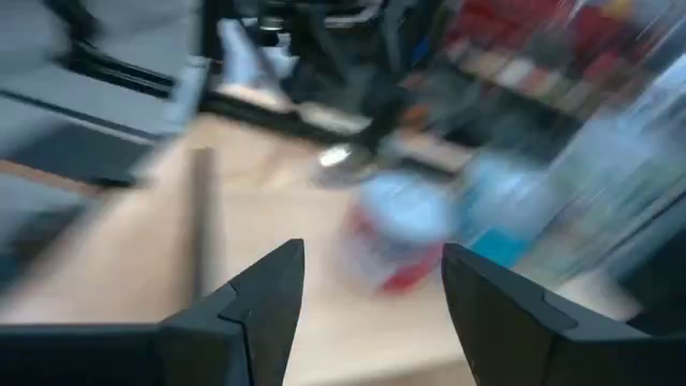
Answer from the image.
Give me the range from the camera to the reddish tin @ (402, 241). A rough figure will do. Reply in plain English.
I'd say 25 cm.
How far is the spot at pixel (49, 229) from where the picture was taken? A rough figure will do. Reply in plain English.
Around 37 cm.
Estimate the camera's range to the spot at pixel (257, 207). A rough figure will do. Reply in plain English.
Roughly 31 cm.
Please tell me the depth of the spot at pixel (393, 367) as seen from the camera. A rough figure will do. Reply in plain English.
23 cm, roughly.
